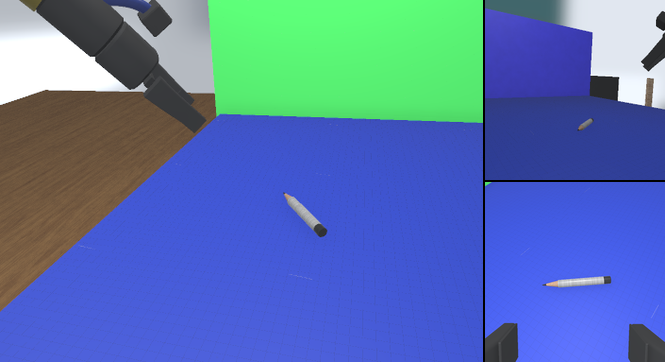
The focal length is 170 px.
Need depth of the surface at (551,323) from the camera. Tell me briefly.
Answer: Roughly 31.6cm from the viewpoint.
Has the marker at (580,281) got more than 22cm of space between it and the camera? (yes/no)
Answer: yes
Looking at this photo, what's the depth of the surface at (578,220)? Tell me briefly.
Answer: Roughly 49.3cm.
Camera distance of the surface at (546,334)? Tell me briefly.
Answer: Roughly 30.5cm from the viewpoint.
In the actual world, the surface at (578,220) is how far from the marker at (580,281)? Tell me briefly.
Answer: approx 22.4cm
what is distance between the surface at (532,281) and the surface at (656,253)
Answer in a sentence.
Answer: That's roughly 29.5cm.
